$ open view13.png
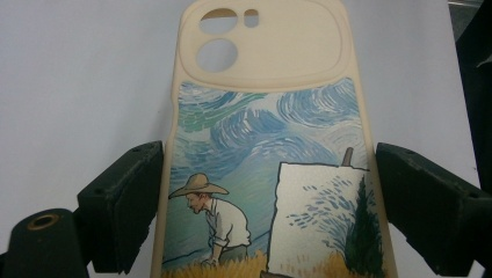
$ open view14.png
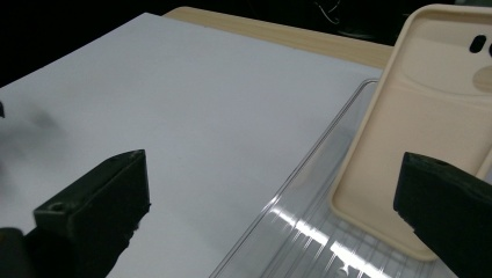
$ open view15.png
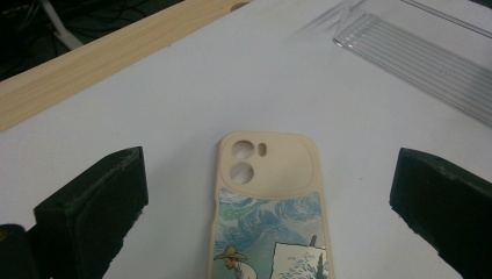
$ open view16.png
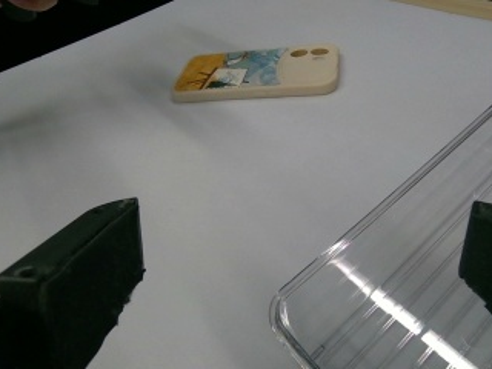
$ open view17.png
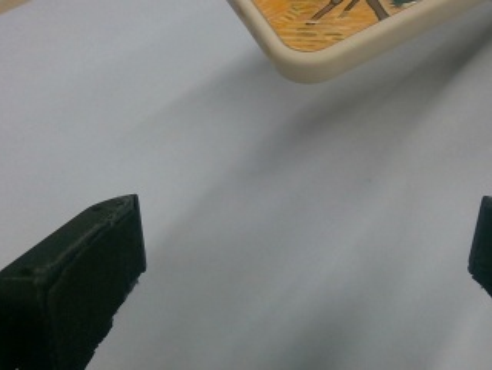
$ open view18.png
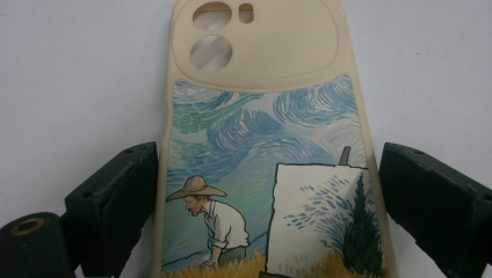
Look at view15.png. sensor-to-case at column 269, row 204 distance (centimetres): 19
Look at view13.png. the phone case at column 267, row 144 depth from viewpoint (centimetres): 9
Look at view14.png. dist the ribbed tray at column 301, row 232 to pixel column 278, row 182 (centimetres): 5
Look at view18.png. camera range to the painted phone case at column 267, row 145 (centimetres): 9
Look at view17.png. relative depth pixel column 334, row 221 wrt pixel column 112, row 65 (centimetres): -9
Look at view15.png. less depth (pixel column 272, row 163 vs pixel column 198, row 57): pixel column 272, row 163
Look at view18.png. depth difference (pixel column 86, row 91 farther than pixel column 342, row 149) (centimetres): 2
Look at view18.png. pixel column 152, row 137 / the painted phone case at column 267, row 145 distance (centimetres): 6
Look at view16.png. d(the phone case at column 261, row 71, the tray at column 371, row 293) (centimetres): 24
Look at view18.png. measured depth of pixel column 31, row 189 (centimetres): 10
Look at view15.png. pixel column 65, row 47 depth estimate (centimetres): 117
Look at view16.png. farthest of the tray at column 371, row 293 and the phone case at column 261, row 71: phone case
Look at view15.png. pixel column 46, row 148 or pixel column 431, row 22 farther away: pixel column 431, row 22
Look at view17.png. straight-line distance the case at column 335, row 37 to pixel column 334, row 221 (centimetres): 9
